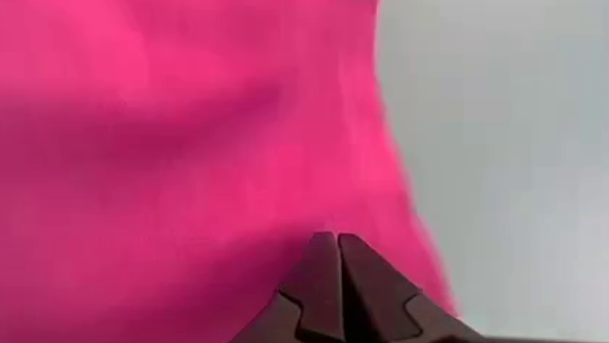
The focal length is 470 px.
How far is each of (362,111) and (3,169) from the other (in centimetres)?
9.4

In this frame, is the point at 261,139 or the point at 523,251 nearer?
the point at 261,139

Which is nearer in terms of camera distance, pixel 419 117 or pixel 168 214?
pixel 168 214

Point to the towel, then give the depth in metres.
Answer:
(91, 130), 0.104 metres

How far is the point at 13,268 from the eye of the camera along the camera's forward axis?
96 millimetres

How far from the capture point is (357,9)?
145 mm

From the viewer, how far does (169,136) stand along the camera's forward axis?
11.3 cm

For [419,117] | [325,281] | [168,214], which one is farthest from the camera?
[419,117]

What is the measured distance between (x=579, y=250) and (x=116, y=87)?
19.1 centimetres

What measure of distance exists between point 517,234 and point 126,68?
150mm

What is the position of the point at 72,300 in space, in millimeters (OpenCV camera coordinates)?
(-50, 28, 98)

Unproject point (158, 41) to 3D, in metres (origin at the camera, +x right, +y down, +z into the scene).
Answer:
(-0.037, -0.033, 0.117)

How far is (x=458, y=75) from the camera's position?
18.3 centimetres

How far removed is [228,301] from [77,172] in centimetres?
4.6

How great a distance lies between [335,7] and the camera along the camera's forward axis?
14.1 centimetres

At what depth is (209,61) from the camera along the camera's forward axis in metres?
0.121

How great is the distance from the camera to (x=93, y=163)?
0.105 meters

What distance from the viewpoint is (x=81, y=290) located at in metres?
0.100
